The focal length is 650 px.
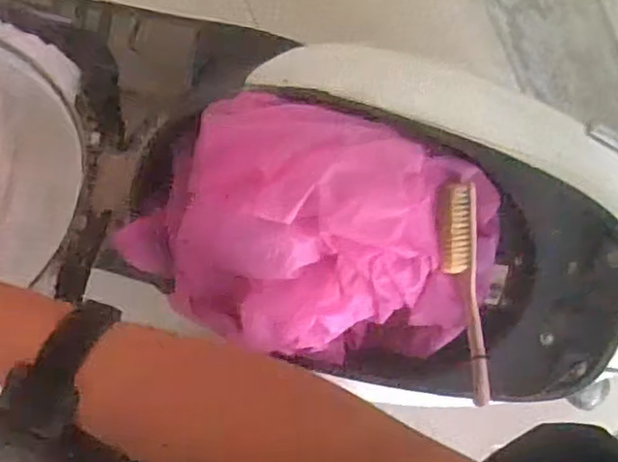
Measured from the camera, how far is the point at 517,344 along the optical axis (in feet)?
2.236

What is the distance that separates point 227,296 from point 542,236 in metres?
0.329

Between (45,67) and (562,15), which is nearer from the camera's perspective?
(45,67)

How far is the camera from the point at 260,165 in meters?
0.618

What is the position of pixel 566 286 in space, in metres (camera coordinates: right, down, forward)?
(0.263, 0.057, 0.649)

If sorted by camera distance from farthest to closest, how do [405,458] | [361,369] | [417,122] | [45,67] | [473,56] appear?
[473,56], [361,369], [417,122], [45,67], [405,458]

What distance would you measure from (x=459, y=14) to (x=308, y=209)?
949mm

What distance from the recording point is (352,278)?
25.28 inches

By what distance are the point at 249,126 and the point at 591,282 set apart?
0.376 m

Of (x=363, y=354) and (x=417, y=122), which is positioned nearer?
(x=417, y=122)

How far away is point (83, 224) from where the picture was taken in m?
0.718

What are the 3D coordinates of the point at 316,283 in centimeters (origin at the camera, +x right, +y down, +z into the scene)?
(0.7, 5.3, 64.8)

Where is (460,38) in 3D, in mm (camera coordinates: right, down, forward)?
(328, -418, 1389)

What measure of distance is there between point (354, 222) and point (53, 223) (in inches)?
12.39

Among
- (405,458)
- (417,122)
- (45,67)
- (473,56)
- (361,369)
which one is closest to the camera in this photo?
(405,458)

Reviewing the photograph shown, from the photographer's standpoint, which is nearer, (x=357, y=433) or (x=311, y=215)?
(x=357, y=433)

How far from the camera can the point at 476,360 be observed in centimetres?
65.7

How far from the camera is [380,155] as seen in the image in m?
0.628

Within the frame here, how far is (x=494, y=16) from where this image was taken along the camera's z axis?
1.363 m

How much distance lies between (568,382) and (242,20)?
999mm

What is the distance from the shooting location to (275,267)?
62.7 cm

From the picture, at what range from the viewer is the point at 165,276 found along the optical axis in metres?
0.704

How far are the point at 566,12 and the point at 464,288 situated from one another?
1031 mm
